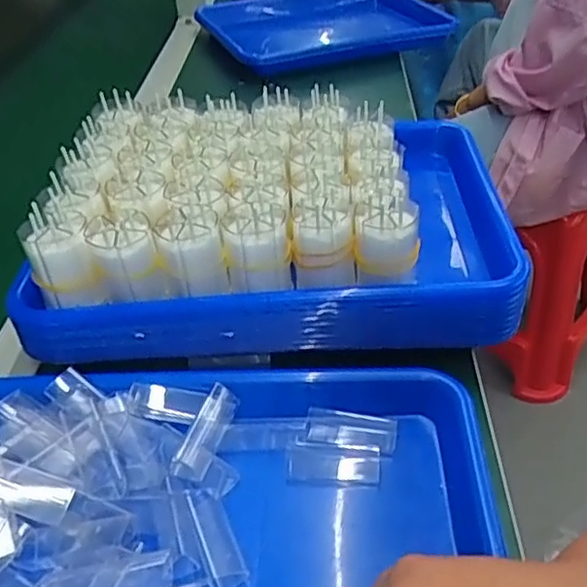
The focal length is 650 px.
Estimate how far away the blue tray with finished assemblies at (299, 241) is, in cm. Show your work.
Endpoints: (5, 297), (530, 277)
Real size ≈ 39.8 cm
Size in the image = √((530 - 5)² + (297 - 277)²) = 525 px
Depth = focal length × real size / size in the image = 650 × 39.8 / 525 = 49.3 cm
